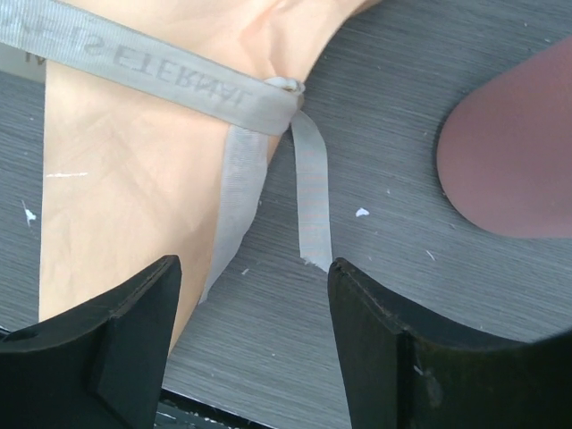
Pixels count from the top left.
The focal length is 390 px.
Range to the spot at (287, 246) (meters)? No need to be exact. 0.32 m
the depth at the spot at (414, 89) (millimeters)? 322 mm
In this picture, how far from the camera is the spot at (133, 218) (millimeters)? 209 mm
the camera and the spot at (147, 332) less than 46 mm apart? no
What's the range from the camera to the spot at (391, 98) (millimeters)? 321 mm
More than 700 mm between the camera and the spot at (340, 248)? no
